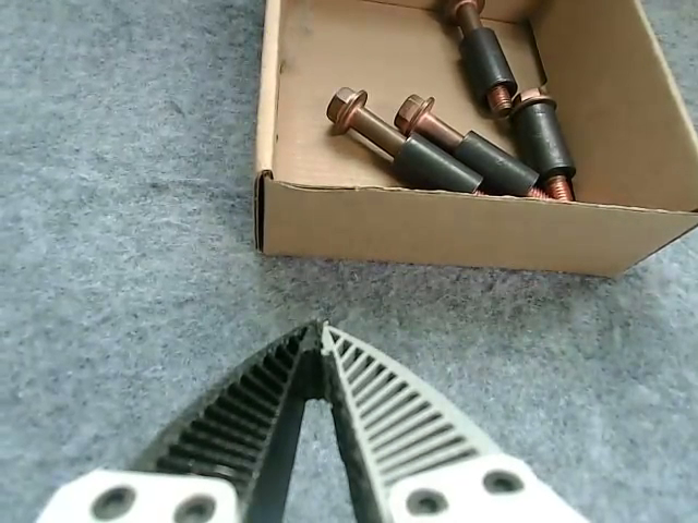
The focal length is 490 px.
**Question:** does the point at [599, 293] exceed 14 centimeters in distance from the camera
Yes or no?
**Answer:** Yes.

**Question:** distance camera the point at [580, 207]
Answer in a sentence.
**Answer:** The range from the camera to the point at [580, 207] is 15.5 centimeters.

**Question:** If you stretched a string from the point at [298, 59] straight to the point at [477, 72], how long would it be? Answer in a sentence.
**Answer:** The distance from the point at [298, 59] to the point at [477, 72] is 8.4 centimeters.

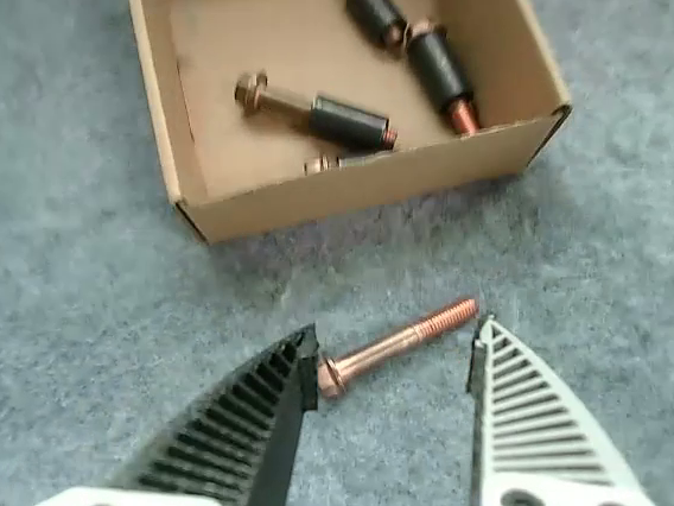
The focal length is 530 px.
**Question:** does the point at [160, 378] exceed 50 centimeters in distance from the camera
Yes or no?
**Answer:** No.

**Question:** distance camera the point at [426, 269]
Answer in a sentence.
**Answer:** The range from the camera to the point at [426, 269] is 23.4 centimeters.

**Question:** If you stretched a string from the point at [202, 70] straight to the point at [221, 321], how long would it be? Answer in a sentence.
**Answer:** The distance from the point at [202, 70] to the point at [221, 321] is 12.4 centimeters.

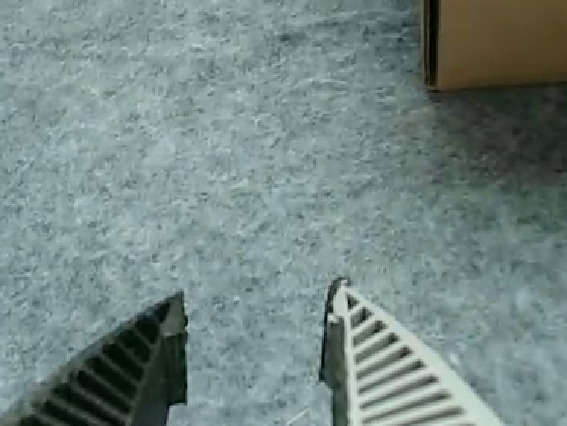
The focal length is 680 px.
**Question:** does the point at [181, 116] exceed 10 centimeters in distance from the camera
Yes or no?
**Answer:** Yes.

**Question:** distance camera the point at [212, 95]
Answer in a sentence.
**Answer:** The range from the camera to the point at [212, 95] is 18.9 centimeters.

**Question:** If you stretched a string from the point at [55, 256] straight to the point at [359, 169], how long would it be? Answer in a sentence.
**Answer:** The distance from the point at [55, 256] to the point at [359, 169] is 8.4 centimeters.

